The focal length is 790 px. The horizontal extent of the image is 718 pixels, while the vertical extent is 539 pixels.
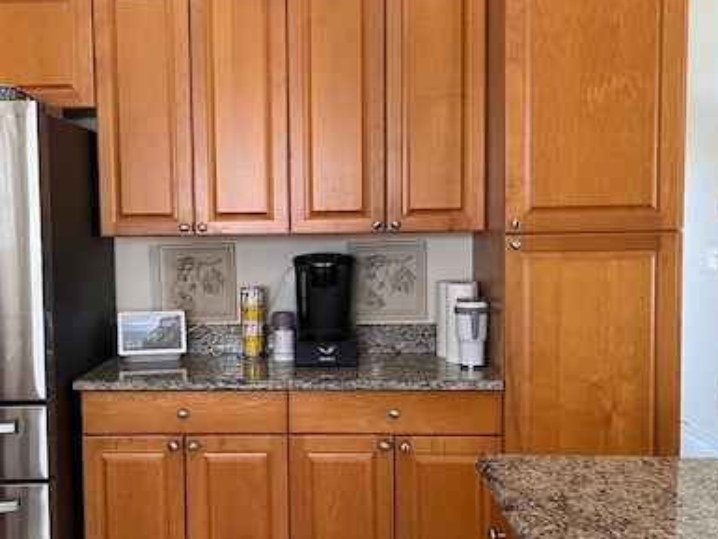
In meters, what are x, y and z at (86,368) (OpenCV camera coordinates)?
(-0.95, 0.34, 2.66)

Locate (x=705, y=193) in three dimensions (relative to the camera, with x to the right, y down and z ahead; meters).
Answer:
(2.03, -0.45, 4.96)

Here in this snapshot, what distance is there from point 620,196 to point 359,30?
1000mm

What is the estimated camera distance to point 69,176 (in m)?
2.51

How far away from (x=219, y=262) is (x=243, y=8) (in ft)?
3.16

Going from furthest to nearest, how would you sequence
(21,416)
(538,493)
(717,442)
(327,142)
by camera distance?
(717,442) → (327,142) → (21,416) → (538,493)

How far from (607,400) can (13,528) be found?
6.18 ft

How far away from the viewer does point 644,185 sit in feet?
8.37

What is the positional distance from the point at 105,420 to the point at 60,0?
1.45 m

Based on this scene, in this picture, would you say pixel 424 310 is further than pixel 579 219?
Yes

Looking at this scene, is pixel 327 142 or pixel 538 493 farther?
pixel 327 142

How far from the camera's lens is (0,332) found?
2.27m

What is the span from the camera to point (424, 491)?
8.46ft

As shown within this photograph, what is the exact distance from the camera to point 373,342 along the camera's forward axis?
310cm

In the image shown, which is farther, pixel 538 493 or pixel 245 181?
pixel 245 181

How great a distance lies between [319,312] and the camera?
286 cm

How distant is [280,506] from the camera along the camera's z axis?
8.38ft

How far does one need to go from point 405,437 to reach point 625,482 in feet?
3.85

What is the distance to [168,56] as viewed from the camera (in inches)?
105

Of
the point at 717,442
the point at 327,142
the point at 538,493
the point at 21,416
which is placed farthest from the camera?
the point at 717,442

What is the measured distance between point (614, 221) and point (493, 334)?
0.53 m

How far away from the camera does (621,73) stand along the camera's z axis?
2532 millimetres

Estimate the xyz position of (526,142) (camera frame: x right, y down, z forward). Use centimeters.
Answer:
(51, -39, 252)
